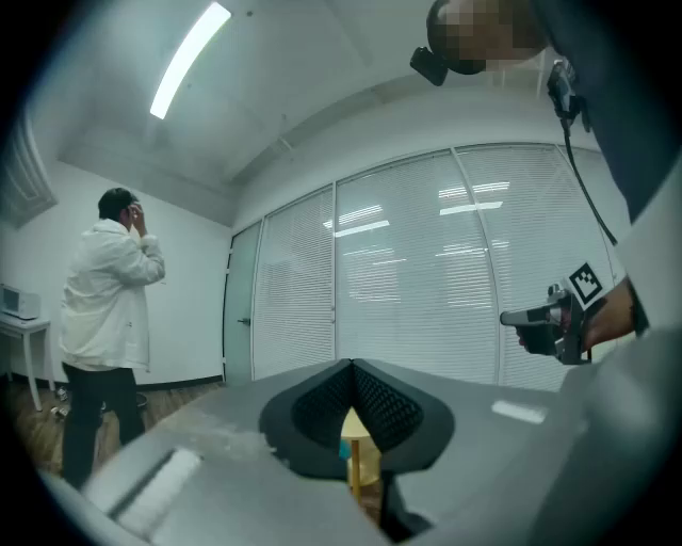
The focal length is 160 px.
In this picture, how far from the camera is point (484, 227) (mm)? ~803mm
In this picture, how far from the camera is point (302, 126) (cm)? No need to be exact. ~164cm
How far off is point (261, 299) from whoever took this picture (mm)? ~1684mm
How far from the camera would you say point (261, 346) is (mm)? ~1569mm
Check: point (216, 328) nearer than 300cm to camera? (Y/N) Y
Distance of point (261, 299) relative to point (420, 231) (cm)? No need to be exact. ~169cm
